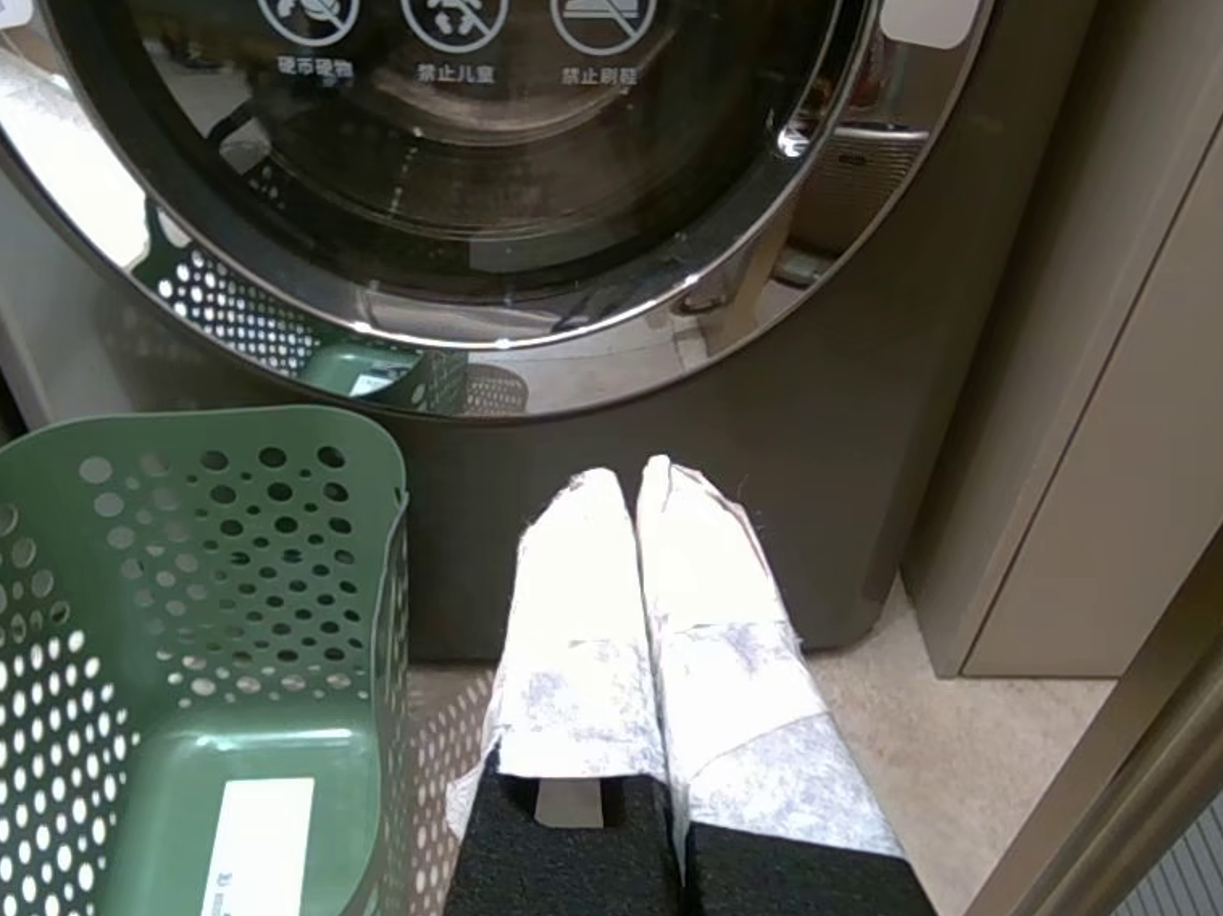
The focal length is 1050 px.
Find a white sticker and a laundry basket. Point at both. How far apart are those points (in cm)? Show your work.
White sticker: at (265, 807), depth ≈ 81.3 cm
Laundry basket: at (94, 863), depth ≈ 74.0 cm
Difference across the image ≈ 10.5 cm
Depth difference = 81.3 − 74.0 = 7.3 cm
Straight-line distance = √(difference across the image² + depth difference²) = √(10.5² + 7.3²) = 12.8 cm
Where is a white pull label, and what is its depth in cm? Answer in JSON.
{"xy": [0, 12], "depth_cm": 51.7}
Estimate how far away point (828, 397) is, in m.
0.707
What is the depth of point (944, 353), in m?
0.691
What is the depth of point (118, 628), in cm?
76.7
